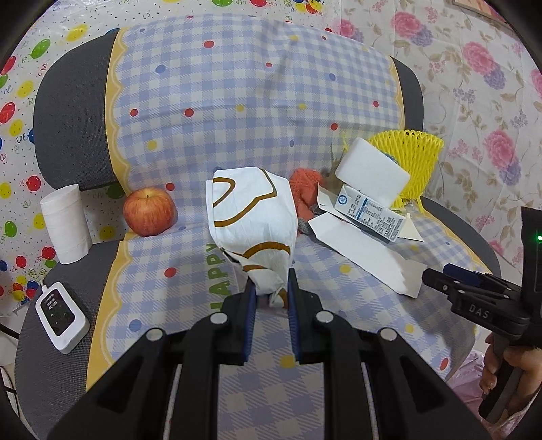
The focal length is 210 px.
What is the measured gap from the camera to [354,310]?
0.175m

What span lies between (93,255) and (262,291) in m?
0.289

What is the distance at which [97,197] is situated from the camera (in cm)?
35.2

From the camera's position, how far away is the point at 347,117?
1.077 ft

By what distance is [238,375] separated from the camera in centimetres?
13.2

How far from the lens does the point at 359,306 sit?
179 mm

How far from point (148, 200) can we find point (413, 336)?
1.178 feet

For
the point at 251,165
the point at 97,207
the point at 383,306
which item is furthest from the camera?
the point at 97,207

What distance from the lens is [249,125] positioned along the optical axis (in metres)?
0.276

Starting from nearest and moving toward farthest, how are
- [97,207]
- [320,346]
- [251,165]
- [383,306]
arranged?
[320,346], [383,306], [251,165], [97,207]

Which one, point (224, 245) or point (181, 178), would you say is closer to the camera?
point (224, 245)

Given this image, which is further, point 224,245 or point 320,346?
point 224,245

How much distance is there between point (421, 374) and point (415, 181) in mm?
357

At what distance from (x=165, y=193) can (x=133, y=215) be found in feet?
0.211

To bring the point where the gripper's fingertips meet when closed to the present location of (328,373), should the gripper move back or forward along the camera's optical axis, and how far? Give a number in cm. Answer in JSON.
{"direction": "back", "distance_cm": 7.9}

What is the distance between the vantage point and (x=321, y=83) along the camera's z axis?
0.287 metres

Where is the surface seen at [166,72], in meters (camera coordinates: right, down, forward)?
(-0.144, -0.217, 0.202)

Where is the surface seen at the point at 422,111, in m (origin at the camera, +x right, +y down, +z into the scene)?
(0.397, -0.306, 0.371)

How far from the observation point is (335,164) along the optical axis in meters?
0.381

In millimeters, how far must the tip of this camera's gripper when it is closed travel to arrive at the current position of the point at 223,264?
112

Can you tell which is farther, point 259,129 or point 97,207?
point 97,207

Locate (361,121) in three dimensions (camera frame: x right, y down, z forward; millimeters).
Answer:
(178, -209, 340)

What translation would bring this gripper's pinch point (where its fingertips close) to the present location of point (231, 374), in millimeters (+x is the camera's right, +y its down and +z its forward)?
(-30, 79, 1)

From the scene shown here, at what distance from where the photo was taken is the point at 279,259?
0.380 feet

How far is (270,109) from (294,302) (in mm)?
284

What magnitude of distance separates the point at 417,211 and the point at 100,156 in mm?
588

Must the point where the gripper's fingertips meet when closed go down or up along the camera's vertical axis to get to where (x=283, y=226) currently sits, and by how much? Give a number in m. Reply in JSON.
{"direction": "up", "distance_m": 0.036}
